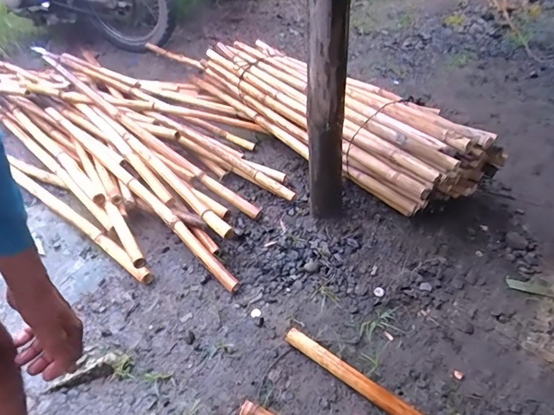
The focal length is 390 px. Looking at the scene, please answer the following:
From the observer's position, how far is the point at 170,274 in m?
1.03

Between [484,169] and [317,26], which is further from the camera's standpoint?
[484,169]

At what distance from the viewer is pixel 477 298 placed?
93.2cm

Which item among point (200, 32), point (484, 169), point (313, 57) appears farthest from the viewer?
point (200, 32)

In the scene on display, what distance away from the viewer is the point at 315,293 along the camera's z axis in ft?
3.17

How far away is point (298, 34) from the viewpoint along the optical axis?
2362 millimetres

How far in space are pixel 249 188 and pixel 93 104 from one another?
67.3 centimetres

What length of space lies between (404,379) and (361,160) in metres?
0.59

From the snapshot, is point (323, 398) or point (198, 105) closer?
point (323, 398)

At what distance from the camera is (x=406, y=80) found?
6.451 ft

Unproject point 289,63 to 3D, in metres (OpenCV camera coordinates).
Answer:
(0.044, -0.527, 1.436)

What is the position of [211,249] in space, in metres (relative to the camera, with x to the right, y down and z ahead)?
(-0.178, 0.113, 1.062)

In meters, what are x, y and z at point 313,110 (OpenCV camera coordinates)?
(0.086, -0.227, 0.917)

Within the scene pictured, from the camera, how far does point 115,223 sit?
42.19 inches

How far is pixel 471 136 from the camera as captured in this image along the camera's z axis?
972mm

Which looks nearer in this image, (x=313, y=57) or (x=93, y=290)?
(x=313, y=57)

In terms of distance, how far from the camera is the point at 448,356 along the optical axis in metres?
0.82

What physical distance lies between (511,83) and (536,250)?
103.7 cm

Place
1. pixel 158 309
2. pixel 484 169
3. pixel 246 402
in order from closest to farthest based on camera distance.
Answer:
1. pixel 246 402
2. pixel 158 309
3. pixel 484 169

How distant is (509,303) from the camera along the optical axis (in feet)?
3.00

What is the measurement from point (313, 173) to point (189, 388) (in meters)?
0.59

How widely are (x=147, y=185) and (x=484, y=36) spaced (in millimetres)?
2120

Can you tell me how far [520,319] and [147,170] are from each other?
107.8 centimetres
